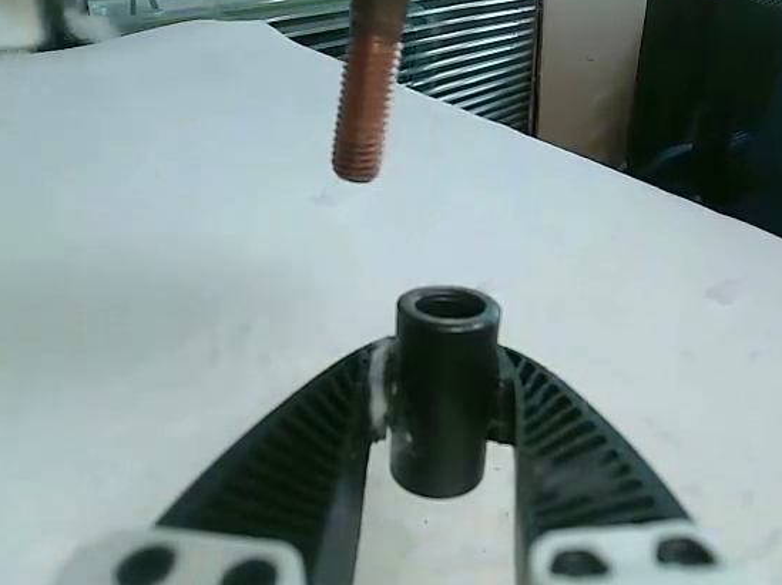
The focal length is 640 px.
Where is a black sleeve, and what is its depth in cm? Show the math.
Pixel: (445, 390)
Edge pixels: (424, 495), (458, 287)
Apparent size = √((458 − 424)² + (495 − 287)²) = 211 px
True size ≈ 4.3 cm
Distance from the camera = focal length × true size / apparent size = 640 × 4.3 / 211 = 13.0 cm
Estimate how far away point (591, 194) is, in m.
0.472
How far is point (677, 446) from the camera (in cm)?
28.2
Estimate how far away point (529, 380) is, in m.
0.124
